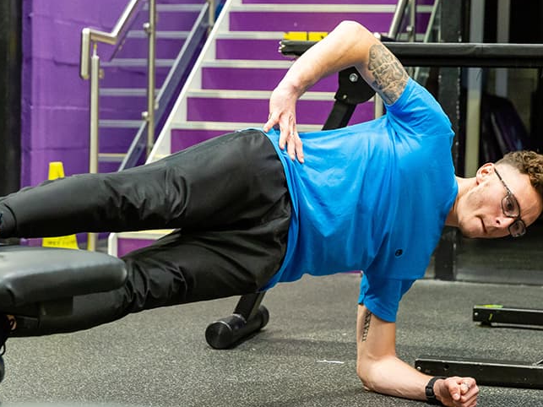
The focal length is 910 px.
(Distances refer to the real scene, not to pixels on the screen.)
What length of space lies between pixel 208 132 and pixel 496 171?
291 centimetres

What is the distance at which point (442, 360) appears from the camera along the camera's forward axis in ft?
7.93

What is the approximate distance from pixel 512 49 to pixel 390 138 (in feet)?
2.26

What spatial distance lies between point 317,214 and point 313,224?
2 centimetres

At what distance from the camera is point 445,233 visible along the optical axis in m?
4.24

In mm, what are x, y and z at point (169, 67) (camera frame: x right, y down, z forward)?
(-538, -715, 4830)

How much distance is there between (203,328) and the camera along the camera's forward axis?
10.5 feet

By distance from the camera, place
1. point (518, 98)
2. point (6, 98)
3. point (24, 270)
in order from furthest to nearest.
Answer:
point (518, 98) > point (6, 98) > point (24, 270)

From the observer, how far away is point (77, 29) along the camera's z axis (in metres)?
4.58

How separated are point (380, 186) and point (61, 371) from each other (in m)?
1.10

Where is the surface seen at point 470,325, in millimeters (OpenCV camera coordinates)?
(726, 444, 3300)

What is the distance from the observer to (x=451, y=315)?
351 cm

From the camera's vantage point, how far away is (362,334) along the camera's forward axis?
7.65ft

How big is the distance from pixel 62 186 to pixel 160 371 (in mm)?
958

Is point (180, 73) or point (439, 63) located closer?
point (439, 63)

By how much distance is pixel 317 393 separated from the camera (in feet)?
7.79

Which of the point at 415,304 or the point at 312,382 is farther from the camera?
the point at 415,304

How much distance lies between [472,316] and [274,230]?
5.45 ft

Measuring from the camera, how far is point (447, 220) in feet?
7.19

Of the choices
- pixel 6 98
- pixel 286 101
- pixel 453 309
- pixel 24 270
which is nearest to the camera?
pixel 24 270

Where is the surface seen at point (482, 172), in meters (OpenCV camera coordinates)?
(0.50, -0.07, 2.17)

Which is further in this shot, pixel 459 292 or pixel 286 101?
pixel 459 292

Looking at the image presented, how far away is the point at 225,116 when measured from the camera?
5070 mm
